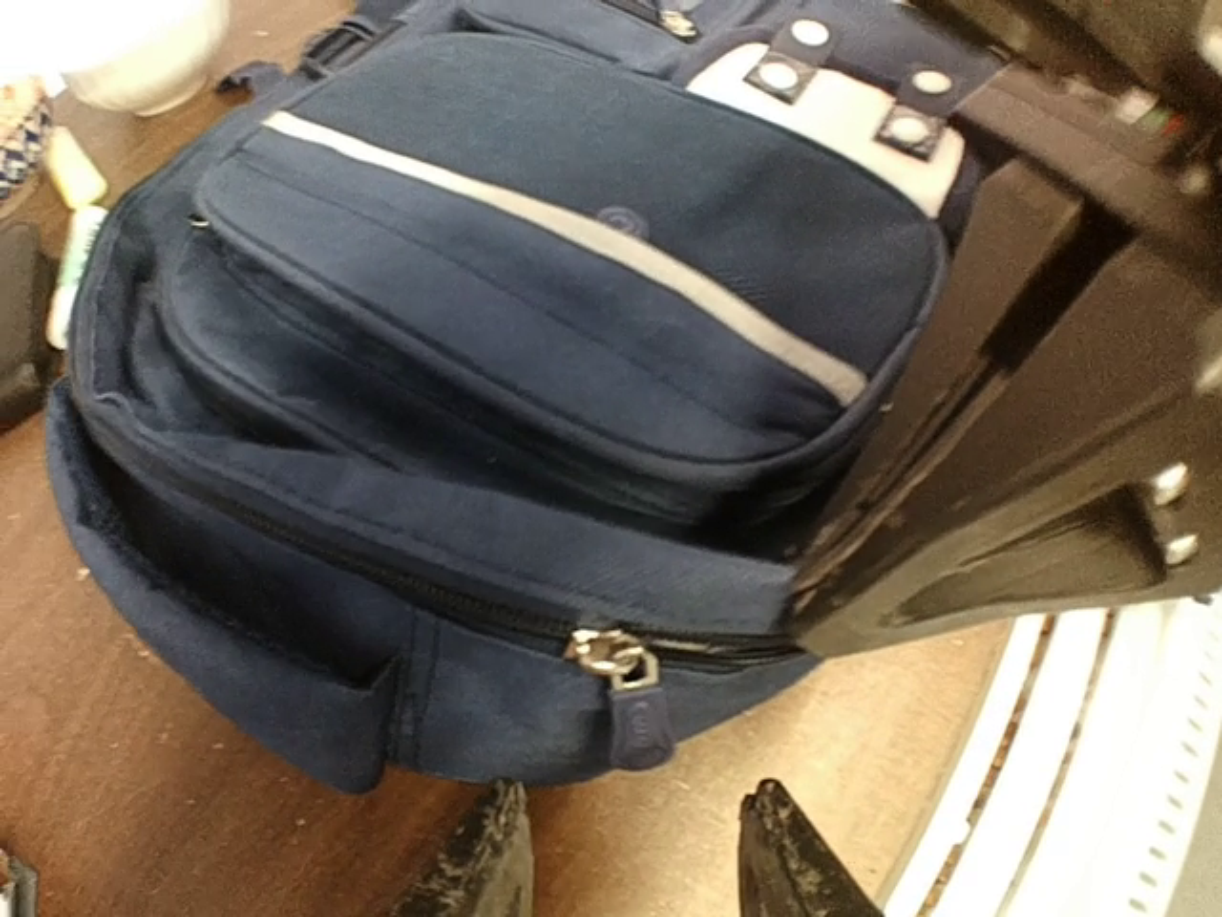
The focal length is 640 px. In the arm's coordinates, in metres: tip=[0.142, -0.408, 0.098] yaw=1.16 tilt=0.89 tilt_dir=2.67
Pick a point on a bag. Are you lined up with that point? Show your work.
Bag: at (485, 358)
Where the gripper would land if lowered vertically: (611, 796)
Gap right in the picture ≈ -0.032 m
Gap up in the picture ≈ 0.091 m
Picture right, in the arm's axes = (cos(yaw), sin(yaw)) = (cos(1.16), sin(1.16)) = (0.399, 0.917)
Picture up, in the arm's axes = (-sin(yaw), cos(yaw)) = (-0.917, 0.399)
Move = gap right * picture right + gap up * picture up = -0.032 * (0.399, 0.917) + 0.091 * (-0.917, 0.399) = (-0.096, 0.007) m
New position = tip + move = (0.142, -0.408) + (-0.096, 0.007) = (0.046, -0.401) m
Length of the move = sqrt((-0.096)^2 + 0.007^2) = 0.096 m
Lined up (within 0.02 m)? 0.096 >= 0.02, so no
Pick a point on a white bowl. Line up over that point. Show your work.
White bowl: at (149, 75)
Where the gripper would land if lowered vertically: (611, 796)
Gap right in the picture ≈ -0.274 m
Gap up in the picture ≈ 0.318 m
Picture right, in the arm's axes = (cos(yaw), sin(yaw)) = (cos(1.16), sin(1.16)) = (0.399, 0.917)
Picture up, in the arm's axes = (-sin(yaw), cos(yaw)) = (-0.917, 0.399)
Move = gap right * picture right + gap up * picture up = -0.274 * (0.399, 0.917) + 0.318 * (-0.917, 0.399) = (-0.401, -0.124) m
New position = tip + move = (0.142, -0.408) + (-0.401, -0.124) = (-0.259, -0.532) m
Length of the move = sqrt((-0.401)^2 + (-0.124)^2) = 0.420 m
Lined up to begin with (within 0.02 m)? 0.420 >= 0.02, so no
